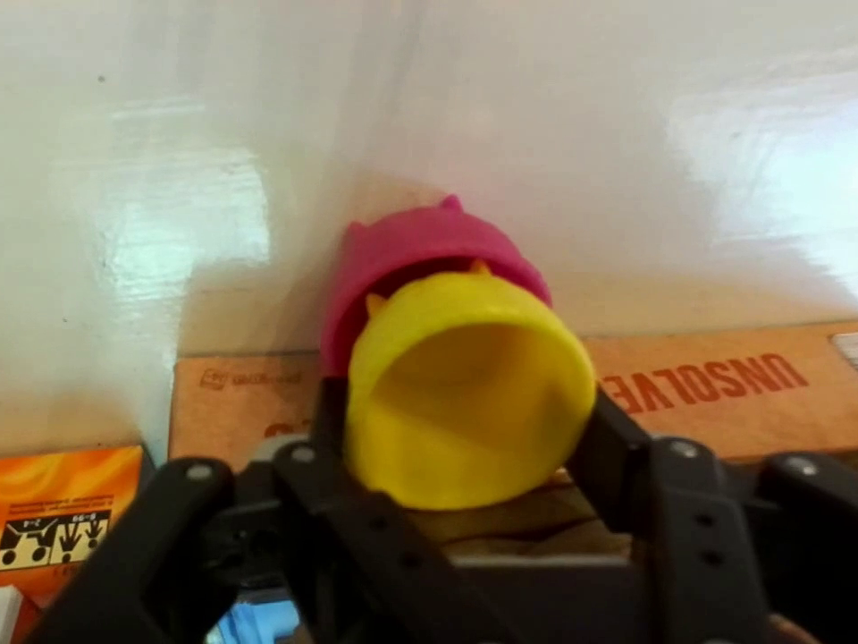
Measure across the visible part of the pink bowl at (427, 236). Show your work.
True size ≈ 4.9 cm
Opposite edges: (326, 307), (513, 243)
Size in the image = √((513 − 326)² + (307 − 243)²) = 198 px
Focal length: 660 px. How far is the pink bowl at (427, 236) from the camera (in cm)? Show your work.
Depth = focal length × true size ÷ size in the image = 660 × 4.9 ÷ 198 = 16.3 cm
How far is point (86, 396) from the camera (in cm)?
21.7
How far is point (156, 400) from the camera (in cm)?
22.1
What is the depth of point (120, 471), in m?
0.224
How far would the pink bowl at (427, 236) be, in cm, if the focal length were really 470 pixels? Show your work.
Depth = focal length × true size ÷ size in the image = 470 × 4.9 ÷ 198 = 11.6 cm
